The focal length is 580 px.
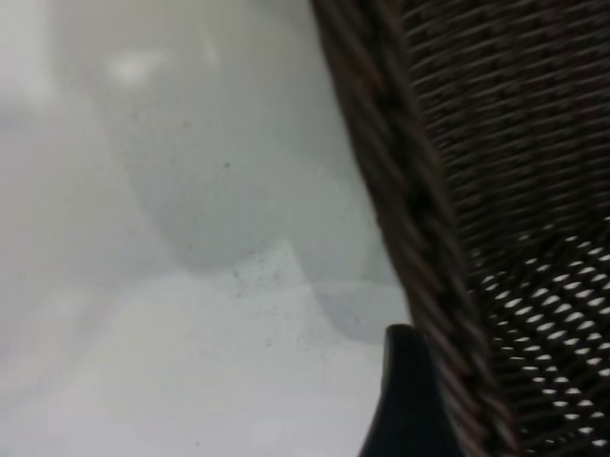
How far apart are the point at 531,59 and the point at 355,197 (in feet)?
0.292

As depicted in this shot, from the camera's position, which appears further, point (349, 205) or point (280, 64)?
point (349, 205)

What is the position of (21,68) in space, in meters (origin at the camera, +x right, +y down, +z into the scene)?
(-0.094, -0.054, 0.191)

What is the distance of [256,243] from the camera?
23.7cm

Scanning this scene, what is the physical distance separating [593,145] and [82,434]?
0.246 metres

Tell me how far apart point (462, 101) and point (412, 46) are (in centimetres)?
3.1

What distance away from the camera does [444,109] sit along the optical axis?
23.6 centimetres

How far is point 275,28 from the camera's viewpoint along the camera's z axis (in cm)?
21.4

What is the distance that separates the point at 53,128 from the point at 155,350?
3.72 inches

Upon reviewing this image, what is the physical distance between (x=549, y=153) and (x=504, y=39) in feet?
0.175

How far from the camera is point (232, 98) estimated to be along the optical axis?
0.216 meters

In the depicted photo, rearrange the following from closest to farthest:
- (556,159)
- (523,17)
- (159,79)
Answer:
(159,79), (523,17), (556,159)

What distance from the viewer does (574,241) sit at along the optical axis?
0.880 feet

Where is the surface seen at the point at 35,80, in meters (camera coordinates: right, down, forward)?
(-0.090, -0.051, 0.193)

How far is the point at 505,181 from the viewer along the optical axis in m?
0.252

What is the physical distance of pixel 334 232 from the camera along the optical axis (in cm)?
24.7

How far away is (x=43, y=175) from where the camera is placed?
7.99 inches

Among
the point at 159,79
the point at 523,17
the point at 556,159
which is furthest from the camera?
the point at 556,159

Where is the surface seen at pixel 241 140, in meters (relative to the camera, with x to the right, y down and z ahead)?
(-0.027, -0.036, 0.222)

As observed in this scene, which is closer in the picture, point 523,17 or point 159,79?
point 159,79

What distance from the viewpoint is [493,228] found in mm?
260

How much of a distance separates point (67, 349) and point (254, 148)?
0.345 ft
